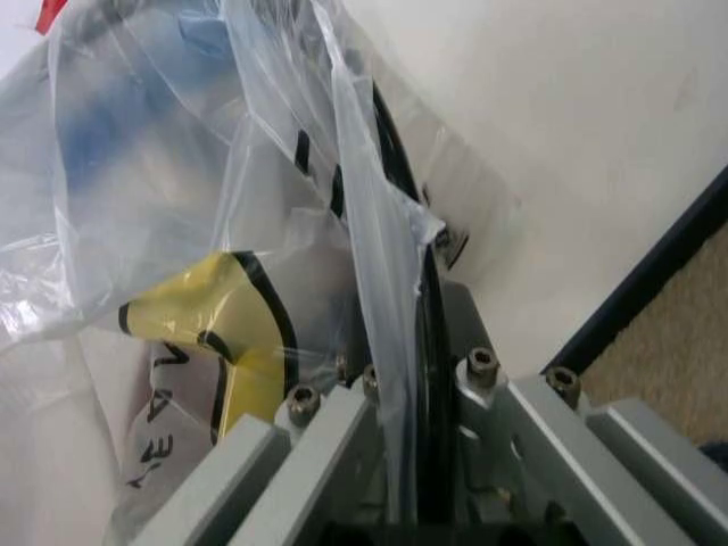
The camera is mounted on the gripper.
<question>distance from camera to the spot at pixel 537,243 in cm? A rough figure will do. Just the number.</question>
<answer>45</answer>
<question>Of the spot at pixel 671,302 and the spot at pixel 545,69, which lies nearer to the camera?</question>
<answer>spot at pixel 545,69</answer>
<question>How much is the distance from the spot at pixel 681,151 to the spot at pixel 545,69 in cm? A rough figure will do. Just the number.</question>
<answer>19</answer>
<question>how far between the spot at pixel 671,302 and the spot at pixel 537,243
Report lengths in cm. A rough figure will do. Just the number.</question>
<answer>20</answer>
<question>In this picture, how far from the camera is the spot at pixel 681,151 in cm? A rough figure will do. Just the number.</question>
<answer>42</answer>
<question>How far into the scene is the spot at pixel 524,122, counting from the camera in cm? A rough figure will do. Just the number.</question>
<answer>39</answer>
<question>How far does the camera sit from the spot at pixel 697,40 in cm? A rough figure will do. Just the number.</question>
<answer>38</answer>
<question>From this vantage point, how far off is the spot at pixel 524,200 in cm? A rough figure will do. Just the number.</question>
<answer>43</answer>
